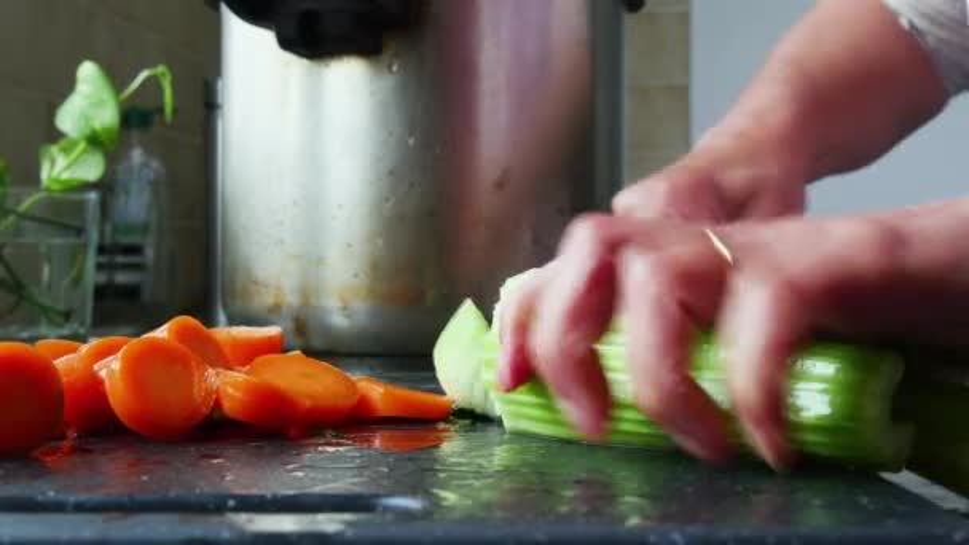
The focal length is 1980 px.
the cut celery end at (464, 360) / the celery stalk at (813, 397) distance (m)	0.18
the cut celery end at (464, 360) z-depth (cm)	76
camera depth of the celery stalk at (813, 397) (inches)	24
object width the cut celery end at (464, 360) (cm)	2
